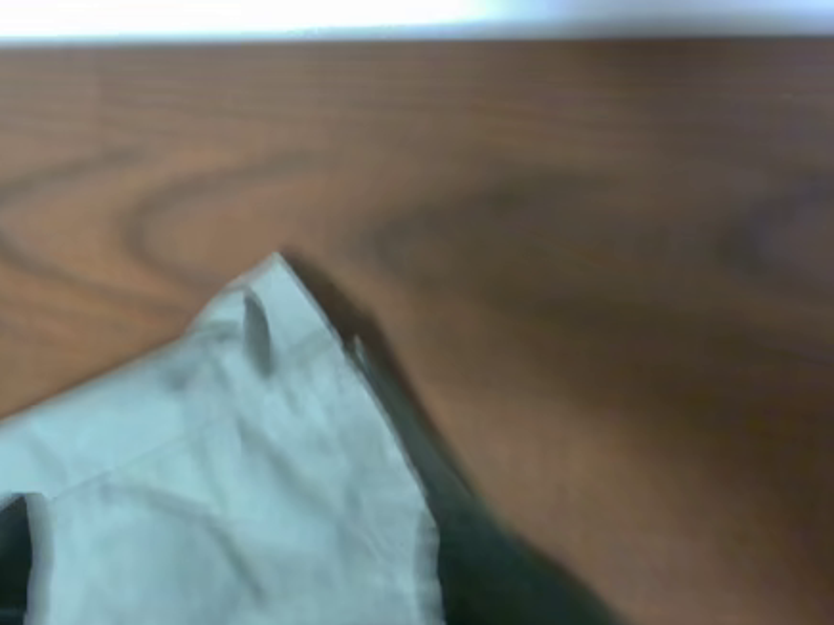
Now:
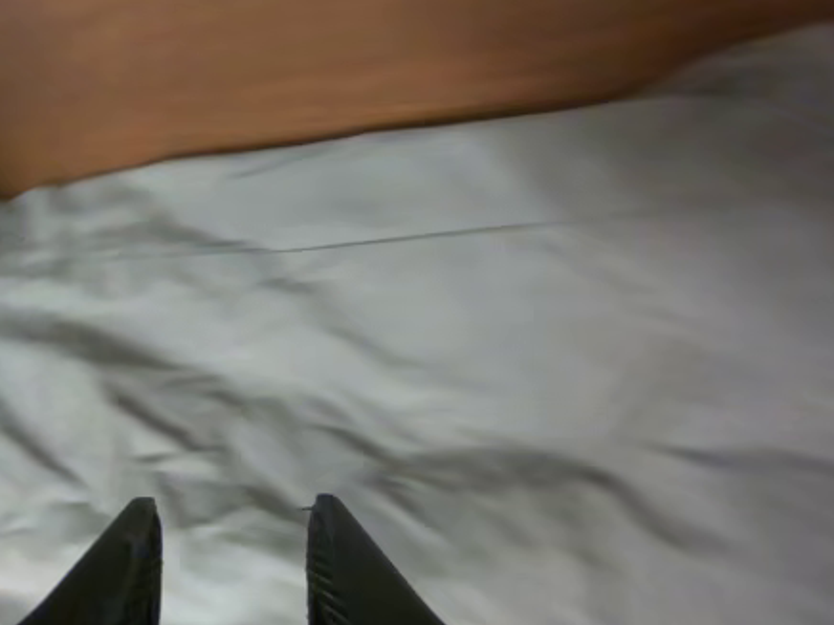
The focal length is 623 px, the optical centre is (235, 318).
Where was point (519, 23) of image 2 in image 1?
[614, 562]
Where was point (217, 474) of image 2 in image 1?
out of view
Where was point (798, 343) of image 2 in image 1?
out of view
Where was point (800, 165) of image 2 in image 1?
out of view
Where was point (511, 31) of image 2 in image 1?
[605, 569]
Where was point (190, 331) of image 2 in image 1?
out of view
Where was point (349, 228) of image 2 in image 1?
out of view
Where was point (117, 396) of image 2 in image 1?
out of view
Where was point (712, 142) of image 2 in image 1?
out of view
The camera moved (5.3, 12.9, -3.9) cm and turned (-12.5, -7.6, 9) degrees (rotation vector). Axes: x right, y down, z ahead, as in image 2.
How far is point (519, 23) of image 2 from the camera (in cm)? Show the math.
In image 1: (614, 562)
Lens distortion: small
With the camera's turn undone = (614, 562) rotated by (12.5, 7.6, -9) degrees = (739, 362)
Disparity in y = 362 - 23 = 339 px
Pixels from centre = 362 - 318 = 44 px
Depth = (focal length · move down - pixels from centre · move ahead) / disparity = (623 · 12.9 - 44 · (-3.9)) / 339 = (8036.7 - (-171.6)) / 339 = 8208.3 / 339 = 24.2 cm
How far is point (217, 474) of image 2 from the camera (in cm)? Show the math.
In image 1: out of view, so can't triangulate
Depth by eye ≈ 28.7 cm
